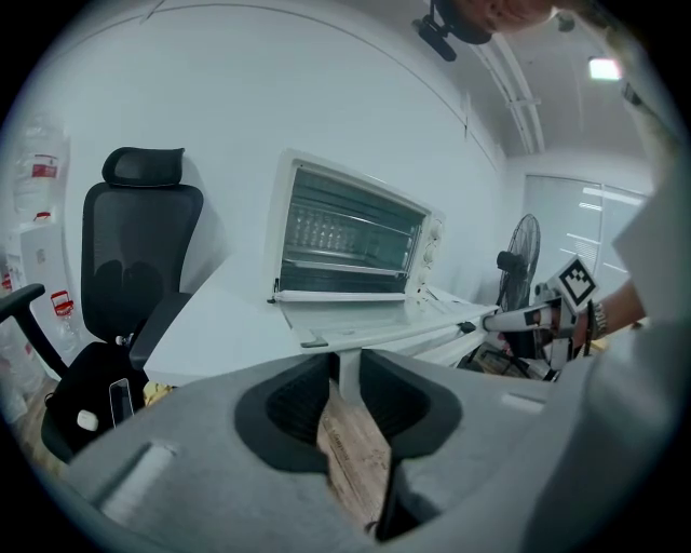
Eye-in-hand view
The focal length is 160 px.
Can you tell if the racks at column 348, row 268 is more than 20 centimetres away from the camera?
yes
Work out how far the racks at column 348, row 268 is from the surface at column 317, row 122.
71.4 centimetres
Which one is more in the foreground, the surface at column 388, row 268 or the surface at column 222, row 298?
the surface at column 222, row 298
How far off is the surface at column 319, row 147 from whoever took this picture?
61.1 centimetres
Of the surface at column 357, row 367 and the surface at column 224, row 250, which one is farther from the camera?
the surface at column 224, row 250
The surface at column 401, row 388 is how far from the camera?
6.9 centimetres
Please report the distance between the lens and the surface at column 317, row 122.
56.7 centimetres
